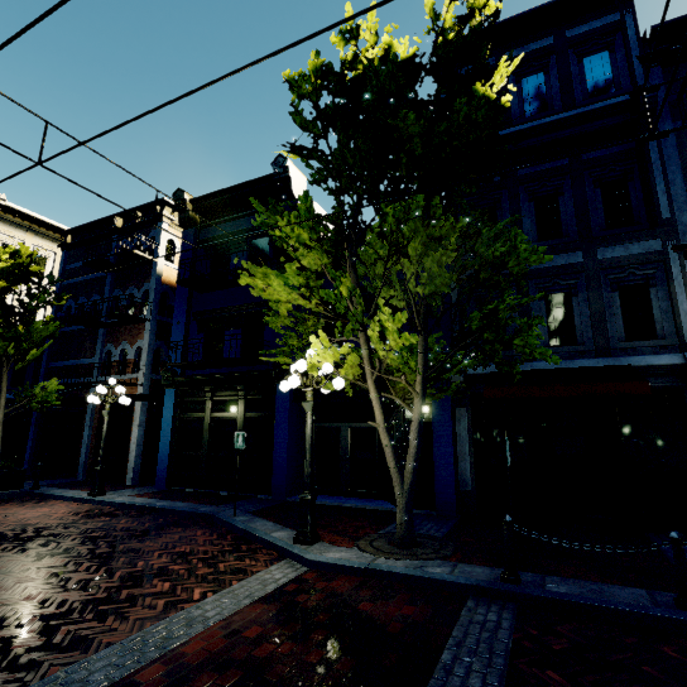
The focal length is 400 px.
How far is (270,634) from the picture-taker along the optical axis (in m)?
4.53

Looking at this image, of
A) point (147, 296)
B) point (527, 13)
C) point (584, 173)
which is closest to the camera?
point (584, 173)

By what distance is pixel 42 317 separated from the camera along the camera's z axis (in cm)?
2276

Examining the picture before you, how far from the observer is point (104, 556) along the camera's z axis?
7.29 m

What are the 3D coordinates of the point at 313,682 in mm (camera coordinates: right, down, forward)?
(-269, 3035, 3684)

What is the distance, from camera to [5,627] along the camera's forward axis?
4.71 m

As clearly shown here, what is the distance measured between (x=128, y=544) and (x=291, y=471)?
5.19m

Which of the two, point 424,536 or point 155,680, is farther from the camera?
point 424,536

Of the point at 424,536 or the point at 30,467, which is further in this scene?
the point at 30,467

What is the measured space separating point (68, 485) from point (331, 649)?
15134 mm

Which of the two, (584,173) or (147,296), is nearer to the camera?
(584,173)

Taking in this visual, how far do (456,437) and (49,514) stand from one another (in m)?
10.8

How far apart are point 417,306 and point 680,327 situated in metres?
5.94

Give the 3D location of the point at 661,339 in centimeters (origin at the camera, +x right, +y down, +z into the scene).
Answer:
(724, -11, 917)

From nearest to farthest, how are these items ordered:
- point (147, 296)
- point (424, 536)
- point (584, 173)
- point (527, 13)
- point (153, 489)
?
point (424, 536)
point (584, 173)
point (527, 13)
point (153, 489)
point (147, 296)

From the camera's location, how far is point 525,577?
5.91 m

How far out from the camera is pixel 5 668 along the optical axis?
12.8 ft

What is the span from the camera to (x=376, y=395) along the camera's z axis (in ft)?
26.6

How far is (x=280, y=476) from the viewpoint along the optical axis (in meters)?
12.3

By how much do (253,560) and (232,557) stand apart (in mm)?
409

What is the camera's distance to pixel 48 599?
17.9ft

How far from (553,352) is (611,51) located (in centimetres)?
849

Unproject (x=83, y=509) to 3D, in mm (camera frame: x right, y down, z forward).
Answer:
(-7235, 4612, 11404)
